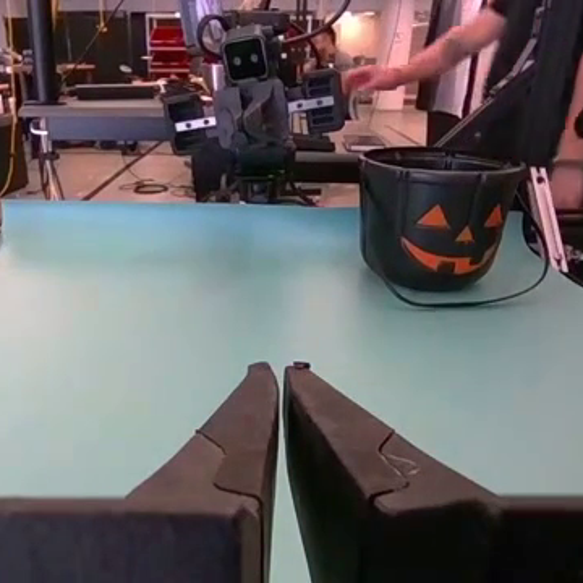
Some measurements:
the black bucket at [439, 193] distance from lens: 507 millimeters
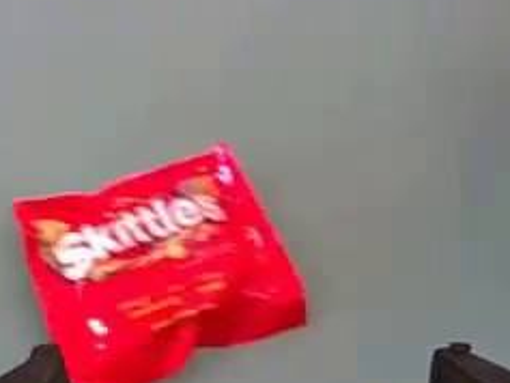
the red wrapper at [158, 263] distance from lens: 225 millimeters
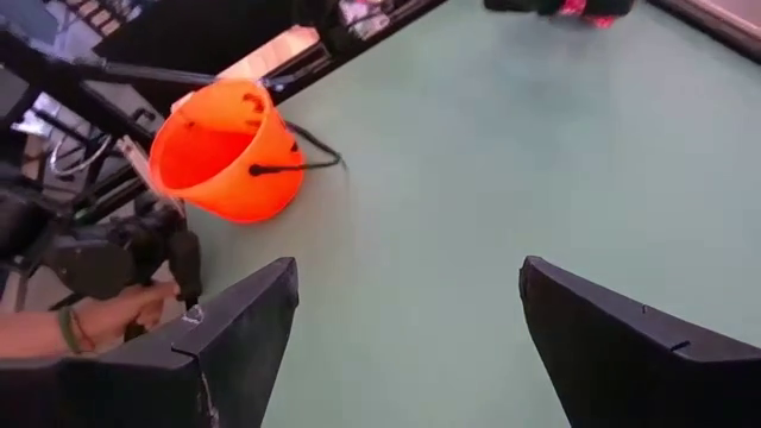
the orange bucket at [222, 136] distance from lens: 579 millimeters
